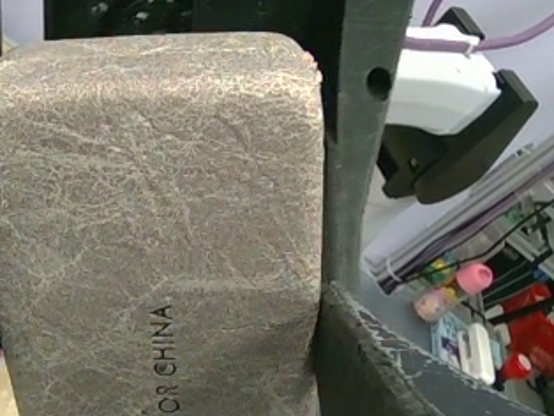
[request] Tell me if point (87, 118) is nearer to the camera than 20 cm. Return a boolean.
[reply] true
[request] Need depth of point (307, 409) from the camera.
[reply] roughly 14.8 cm
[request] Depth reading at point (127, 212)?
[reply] roughly 12.0 cm
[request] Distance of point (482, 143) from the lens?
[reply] roughly 44.2 cm
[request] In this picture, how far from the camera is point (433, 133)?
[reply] roughly 44.8 cm
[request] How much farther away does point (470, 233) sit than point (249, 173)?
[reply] roughly 91.4 cm
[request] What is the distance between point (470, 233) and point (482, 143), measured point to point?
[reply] roughly 61.4 cm
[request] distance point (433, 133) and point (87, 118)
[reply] roughly 36.2 cm
